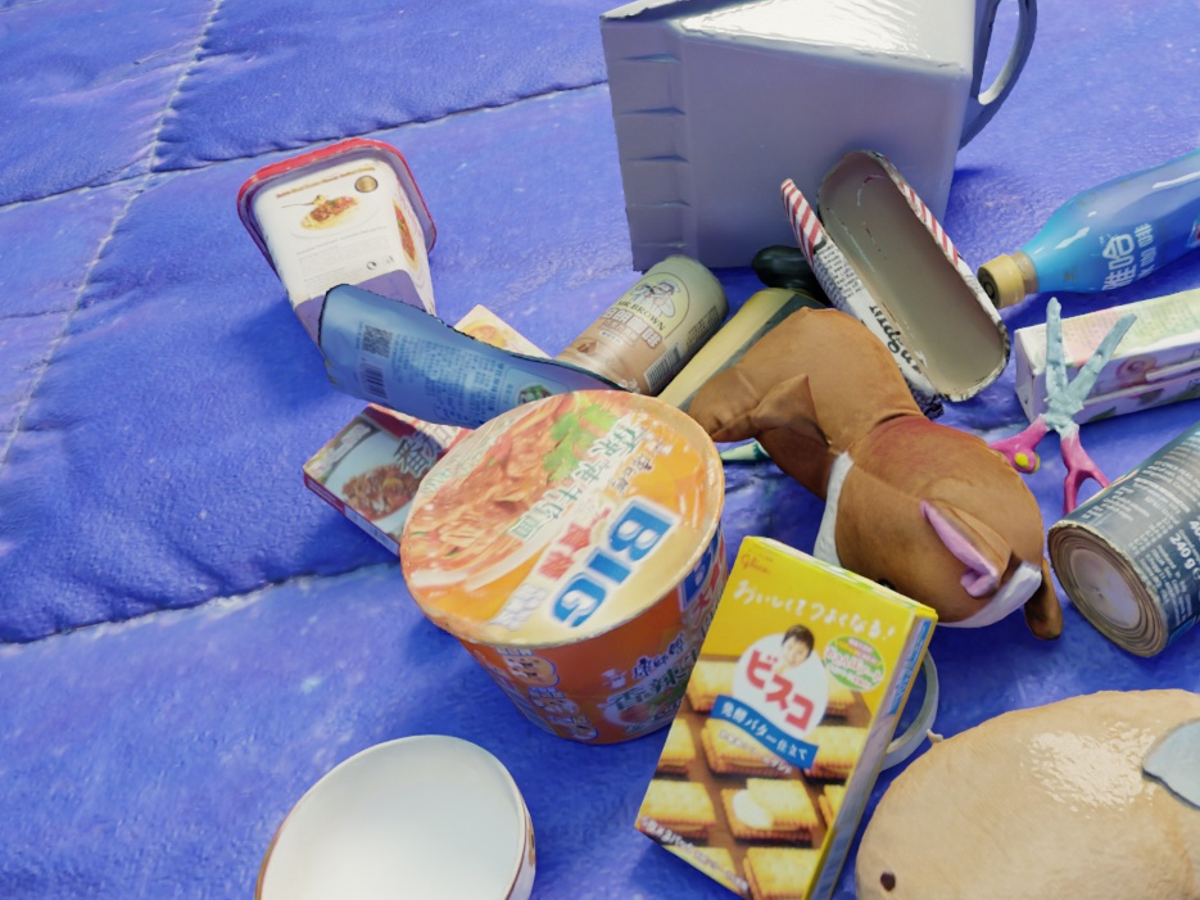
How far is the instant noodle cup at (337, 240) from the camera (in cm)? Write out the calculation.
Edge pixels: (374, 139), (431, 314)
Physical span ≈ 12.6 cm
Span in pixels = √((431 − 374)² + (314 − 139)²) = 184 px
Focal length ≈ 1180 px
Depth = focal length × physical span ÷ span in pixels = 1180 × 12.6 ÷ 184 = 80.8 cm
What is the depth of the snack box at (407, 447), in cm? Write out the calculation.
Edge pixels: (496, 315), (345, 517)
Physical span ≈ 15.1 cm
Span in pixels = √((496 − 345)² + (517 − 315)²) = 252 px
Depth = focal length × physical span ÷ span in pixels = 1180 × 15.1 ÷ 252 = 70.7 cm
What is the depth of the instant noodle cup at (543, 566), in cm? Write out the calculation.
Edge pixels: (583, 390), (583, 742)
Physical span ≈ 17.0 cm
Span in pixels = 742 − 390 = 352 px
Depth = focal length × physical span ÷ span in pixels = 1180 × 17.0 ÷ 352 = 57.0 cm
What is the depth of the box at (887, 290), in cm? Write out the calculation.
Edge pixels: (827, 172), (982, 391)
Physical span ≈ 15.3 cm
Span in pixels = √((982 − 827)² + (391 − 172)²) = 268 px
Depth = focal length × physical span ÷ span in pixels = 1180 × 15.3 ÷ 268 = 67.4 cm
